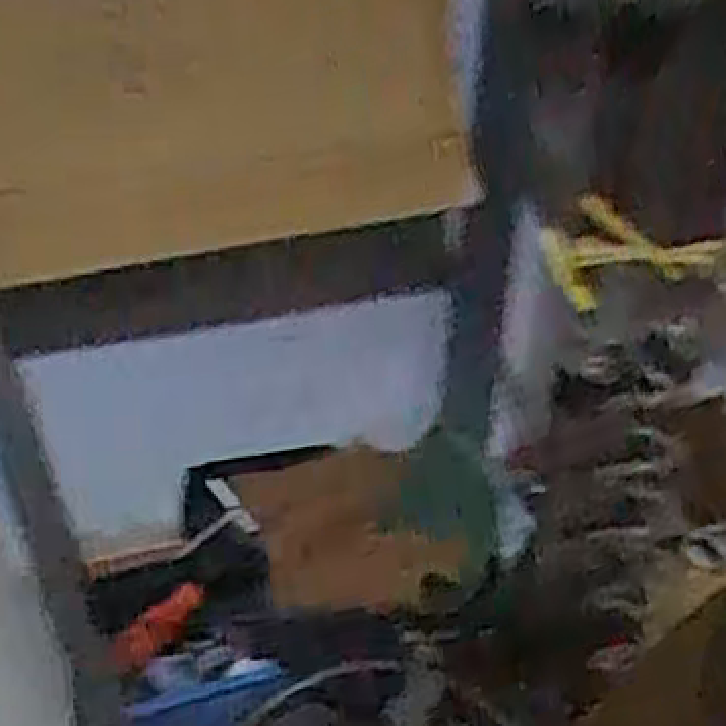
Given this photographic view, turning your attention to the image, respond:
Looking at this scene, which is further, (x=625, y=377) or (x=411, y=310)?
(x=411, y=310)

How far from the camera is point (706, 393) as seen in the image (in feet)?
2.805

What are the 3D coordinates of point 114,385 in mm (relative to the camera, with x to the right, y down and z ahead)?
(-203, 18, 997)

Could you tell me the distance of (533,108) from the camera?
95.2 centimetres

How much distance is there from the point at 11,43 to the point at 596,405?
1.800 feet

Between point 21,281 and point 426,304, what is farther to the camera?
point 426,304

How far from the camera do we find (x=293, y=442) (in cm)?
120.8

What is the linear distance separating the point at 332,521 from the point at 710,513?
30.8cm

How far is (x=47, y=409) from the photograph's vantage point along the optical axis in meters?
1.000

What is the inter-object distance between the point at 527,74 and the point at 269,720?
0.517 metres

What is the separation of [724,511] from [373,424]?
0.455 meters

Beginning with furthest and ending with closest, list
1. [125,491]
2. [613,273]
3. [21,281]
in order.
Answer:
[125,491] → [613,273] → [21,281]

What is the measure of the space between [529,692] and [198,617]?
0.262 metres

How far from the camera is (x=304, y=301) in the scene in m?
1.025

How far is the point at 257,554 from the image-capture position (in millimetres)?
999

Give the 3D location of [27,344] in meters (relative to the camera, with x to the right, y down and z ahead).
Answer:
(-0.250, -0.014, 0.908)

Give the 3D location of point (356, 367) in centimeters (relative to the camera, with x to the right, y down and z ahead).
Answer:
(-0.6, 0.4, 117.7)

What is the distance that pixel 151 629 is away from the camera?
35.17 inches

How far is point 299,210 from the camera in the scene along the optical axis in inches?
34.21

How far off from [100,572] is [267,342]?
24.4cm

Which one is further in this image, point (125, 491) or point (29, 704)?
point (125, 491)

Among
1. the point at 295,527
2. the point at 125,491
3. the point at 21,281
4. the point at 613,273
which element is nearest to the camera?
the point at 21,281

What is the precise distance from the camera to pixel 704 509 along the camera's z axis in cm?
87.4
